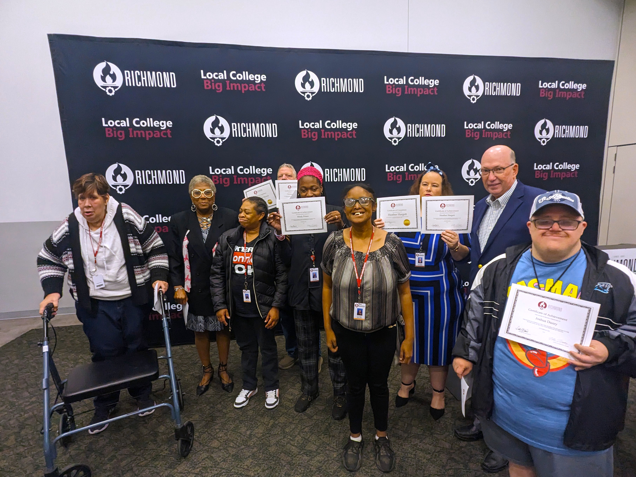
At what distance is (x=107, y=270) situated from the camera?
7.89 ft

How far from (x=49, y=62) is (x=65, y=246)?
11.7 ft

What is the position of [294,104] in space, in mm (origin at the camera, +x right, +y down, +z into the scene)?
(-288, -1689, 4030)

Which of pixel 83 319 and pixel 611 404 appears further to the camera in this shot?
pixel 83 319

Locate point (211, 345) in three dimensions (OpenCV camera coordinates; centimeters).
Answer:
(-138, 140, 411)

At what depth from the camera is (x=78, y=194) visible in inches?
91.0

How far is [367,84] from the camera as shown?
4.12 metres

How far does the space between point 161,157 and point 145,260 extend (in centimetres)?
176

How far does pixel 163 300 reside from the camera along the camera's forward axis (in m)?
2.52

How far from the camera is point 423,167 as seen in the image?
4343 mm

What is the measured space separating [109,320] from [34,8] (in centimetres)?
437

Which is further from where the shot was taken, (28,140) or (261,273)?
(28,140)

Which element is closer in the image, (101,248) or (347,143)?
(101,248)

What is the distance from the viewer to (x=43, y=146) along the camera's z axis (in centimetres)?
453

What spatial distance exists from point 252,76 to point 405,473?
4.26 m

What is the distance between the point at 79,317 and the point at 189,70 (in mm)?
2968

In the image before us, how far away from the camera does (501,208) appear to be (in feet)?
6.90

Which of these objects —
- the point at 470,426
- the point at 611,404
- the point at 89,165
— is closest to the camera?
the point at 611,404

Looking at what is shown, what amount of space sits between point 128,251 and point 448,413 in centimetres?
287

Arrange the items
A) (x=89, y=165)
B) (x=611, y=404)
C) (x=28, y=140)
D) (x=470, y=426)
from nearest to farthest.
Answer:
(x=611, y=404) < (x=470, y=426) < (x=89, y=165) < (x=28, y=140)

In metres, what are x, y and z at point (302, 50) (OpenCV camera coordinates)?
(-0.18, -2.33, 3.98)

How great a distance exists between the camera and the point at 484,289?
4.83 ft

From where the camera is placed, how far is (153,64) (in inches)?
149
